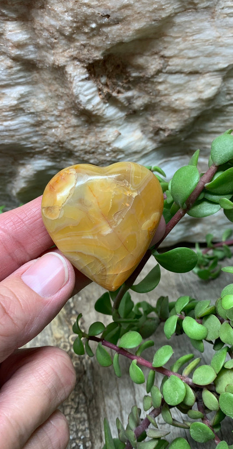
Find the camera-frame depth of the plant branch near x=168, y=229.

22.6cm.

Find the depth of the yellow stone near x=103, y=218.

20.9cm.

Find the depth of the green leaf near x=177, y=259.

21.5cm.

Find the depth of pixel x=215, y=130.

29.6cm.

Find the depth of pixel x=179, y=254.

21.3cm.

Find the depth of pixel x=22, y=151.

29.3cm.

